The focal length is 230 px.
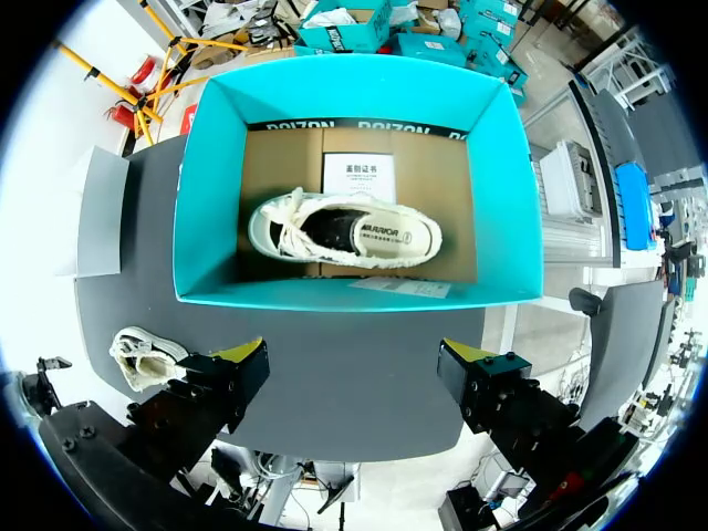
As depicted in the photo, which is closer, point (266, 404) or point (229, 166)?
point (229, 166)

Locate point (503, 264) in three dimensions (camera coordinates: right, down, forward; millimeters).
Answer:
(202, 3, 272)

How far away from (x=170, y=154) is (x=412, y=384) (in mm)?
662

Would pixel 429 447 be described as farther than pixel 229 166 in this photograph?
Yes

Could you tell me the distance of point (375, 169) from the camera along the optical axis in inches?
13.65

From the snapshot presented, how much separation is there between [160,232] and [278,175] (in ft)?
0.908

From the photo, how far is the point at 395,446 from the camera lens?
353mm

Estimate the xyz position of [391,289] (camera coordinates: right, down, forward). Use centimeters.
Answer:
(4.1, 3.0, 26.3)

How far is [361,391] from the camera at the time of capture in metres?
0.350

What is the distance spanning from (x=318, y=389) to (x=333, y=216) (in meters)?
0.282

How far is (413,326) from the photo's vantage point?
348mm

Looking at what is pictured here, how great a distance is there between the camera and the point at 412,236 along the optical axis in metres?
0.297

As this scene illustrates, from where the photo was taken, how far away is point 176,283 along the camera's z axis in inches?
7.55

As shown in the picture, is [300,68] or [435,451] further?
[435,451]

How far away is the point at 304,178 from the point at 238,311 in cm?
24.1

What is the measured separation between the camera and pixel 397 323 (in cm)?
34.8

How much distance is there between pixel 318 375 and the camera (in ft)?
1.145

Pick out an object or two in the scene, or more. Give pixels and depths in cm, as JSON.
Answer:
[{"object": "cream canvas shoe", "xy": [290, 226], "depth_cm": 26.1}, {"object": "white printed paper sheet", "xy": [358, 175], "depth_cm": 34.7}]
